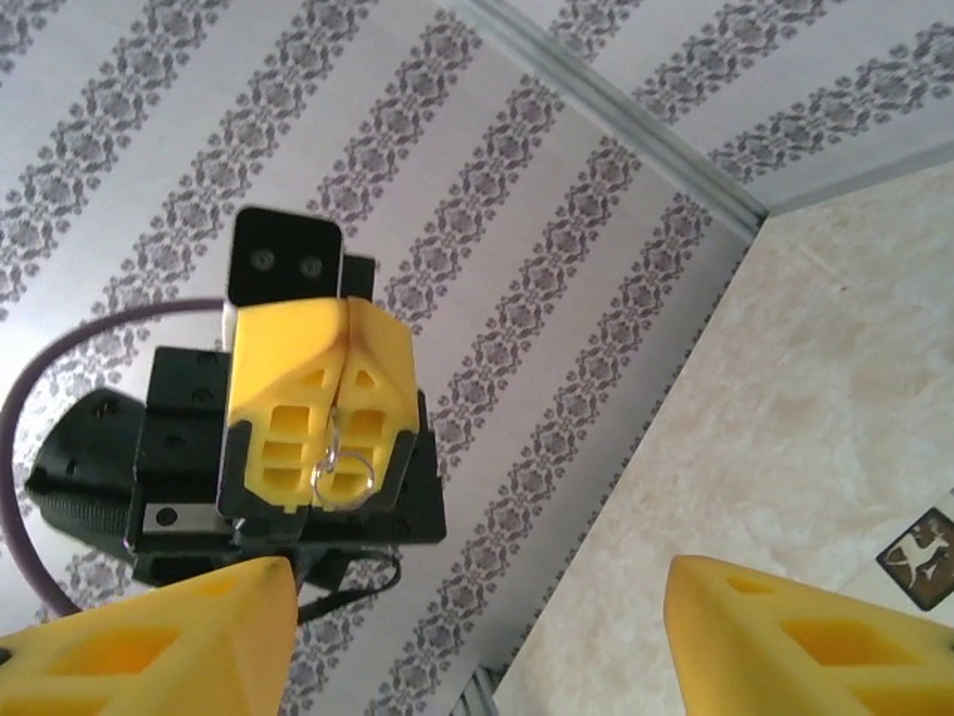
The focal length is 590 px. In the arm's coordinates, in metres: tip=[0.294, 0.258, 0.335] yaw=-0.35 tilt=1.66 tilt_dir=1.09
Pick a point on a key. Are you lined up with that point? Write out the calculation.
Key: pixel (333, 434)
Spot straight below the gripper: below the picture
Error right in the picture ≈ -0.025 m
Error up in the picture ≈ 0.064 m
Picture right, in the arm's axes = (cos(yaw), sin(yaw)) = (cos(-0.35), sin(-0.35)) = (0.939, -0.343)
Picture up, in the arm's axes = (-sin(yaw), cos(yaw)) = (0.343, 0.939)
Move = error right × picture right + error up × picture up = -0.025 × (0.939, -0.343) + 0.064 × (0.343, 0.939) = (-0.002, 0.069) m
New position = tip + move = (0.294, 0.258) + (-0.002, 0.069) = (0.292, 0.327) m
Distance to move = √((-0.002)² + 0.069²) = 0.069 m
Lined up (within 0.02 m)? 0.069 ≥ 0.02, so no
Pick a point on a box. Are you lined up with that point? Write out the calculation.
Box: pixel (924, 552)
Spot straight below the gripper: below the picture
Error right in the picture ≈ 0.035 m
Error up in the picture ≈ 0.160 m
Picture right, in the arm's axes = (cos(yaw), sin(yaw)) = (cos(-0.35), sin(-0.35)) = (0.939, -0.343)
Picture up, in the arm's axes = (-sin(yaw), cos(yaw)) = (0.343, 0.939)
Move = error right × picture right + error up × picture up = 0.035 × (0.939, -0.343) + 0.160 × (0.343, 0.939) = (0.088, 0.138) m
New position = tip + move = (0.294, 0.258) + (0.088, 0.138) = (0.382, 0.396) m
Distance to move = √(0.088² + 0.138²) = 0.164 m
Lined up (within 0.02 m)? 0.164 ≥ 0.02, so no
